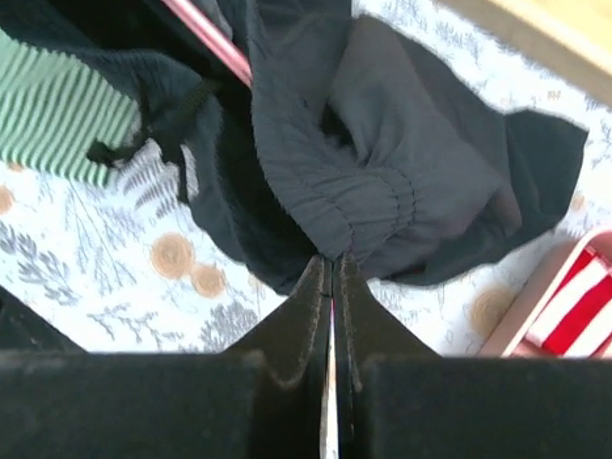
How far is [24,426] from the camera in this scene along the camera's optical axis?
33 mm

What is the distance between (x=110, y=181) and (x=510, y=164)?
1.169 ft

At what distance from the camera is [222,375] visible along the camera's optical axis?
3.4 centimetres

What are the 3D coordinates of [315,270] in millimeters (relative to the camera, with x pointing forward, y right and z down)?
(127, 2, 10)

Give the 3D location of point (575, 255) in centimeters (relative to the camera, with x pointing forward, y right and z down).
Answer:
(35.2, 19.0, 1.8)

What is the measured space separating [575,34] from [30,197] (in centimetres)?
49.8

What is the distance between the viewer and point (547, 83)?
438 millimetres

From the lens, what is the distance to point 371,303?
104 millimetres

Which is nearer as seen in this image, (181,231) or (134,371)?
(134,371)

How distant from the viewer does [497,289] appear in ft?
1.432

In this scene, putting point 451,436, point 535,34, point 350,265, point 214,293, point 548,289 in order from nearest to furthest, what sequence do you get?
point 451,436 < point 350,265 < point 548,289 < point 535,34 < point 214,293

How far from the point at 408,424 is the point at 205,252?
0.448 metres

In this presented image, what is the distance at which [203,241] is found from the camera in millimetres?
470

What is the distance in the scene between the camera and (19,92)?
1.608 feet

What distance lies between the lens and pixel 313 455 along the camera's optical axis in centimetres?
6.3

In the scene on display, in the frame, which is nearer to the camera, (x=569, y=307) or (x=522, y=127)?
(x=569, y=307)

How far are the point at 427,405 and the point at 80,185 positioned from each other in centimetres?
50.5

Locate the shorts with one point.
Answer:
[378,131]
